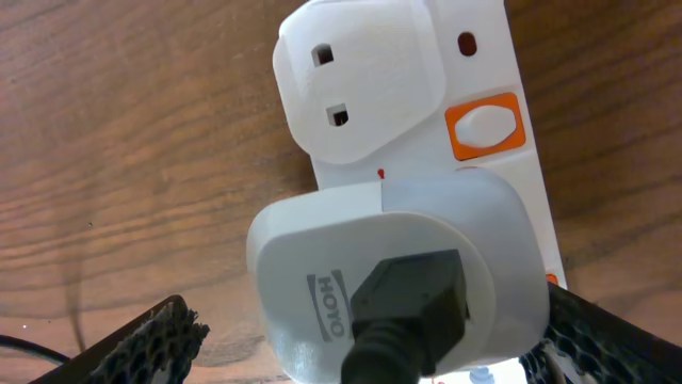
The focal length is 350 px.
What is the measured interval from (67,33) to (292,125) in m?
0.14

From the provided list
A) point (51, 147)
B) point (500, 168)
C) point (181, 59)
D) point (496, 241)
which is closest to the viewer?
point (496, 241)

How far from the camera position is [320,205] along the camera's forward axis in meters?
0.08

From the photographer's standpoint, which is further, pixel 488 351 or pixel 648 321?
pixel 648 321

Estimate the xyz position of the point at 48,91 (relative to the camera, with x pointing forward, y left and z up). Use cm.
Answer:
(16.8, 14.2, 4.9)

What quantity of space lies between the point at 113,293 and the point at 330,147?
0.14m

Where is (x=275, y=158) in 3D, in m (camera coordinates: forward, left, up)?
(0.139, 0.025, 0.013)

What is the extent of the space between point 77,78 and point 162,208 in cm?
7.5

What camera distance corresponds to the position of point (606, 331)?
2.41 inches

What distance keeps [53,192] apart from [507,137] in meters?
0.21

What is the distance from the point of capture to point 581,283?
115 mm

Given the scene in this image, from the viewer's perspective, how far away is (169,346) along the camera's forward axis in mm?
87

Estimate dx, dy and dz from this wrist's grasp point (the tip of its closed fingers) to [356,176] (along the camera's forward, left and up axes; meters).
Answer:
(0.010, -0.006, 0.039)

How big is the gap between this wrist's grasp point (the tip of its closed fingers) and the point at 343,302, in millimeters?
22

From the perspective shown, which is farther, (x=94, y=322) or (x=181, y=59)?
(x=94, y=322)

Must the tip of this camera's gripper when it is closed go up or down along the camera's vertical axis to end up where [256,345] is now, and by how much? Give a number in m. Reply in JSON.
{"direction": "down", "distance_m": 0.033}

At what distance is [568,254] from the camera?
0.12 m

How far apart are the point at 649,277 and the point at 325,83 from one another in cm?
11.9

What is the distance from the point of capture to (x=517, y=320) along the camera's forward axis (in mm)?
68

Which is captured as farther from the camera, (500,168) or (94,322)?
(94,322)

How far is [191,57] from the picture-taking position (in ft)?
0.47

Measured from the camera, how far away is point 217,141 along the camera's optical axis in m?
0.15

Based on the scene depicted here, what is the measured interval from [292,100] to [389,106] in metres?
0.03

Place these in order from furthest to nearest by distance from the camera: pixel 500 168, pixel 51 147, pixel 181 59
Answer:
pixel 51 147 > pixel 181 59 > pixel 500 168

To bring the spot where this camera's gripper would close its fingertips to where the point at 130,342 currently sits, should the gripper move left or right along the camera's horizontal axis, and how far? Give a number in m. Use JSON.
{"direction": "left", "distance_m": 0.043}

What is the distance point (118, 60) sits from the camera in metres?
0.15

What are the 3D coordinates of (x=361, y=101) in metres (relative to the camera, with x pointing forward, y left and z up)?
(0.099, -0.007, 0.025)
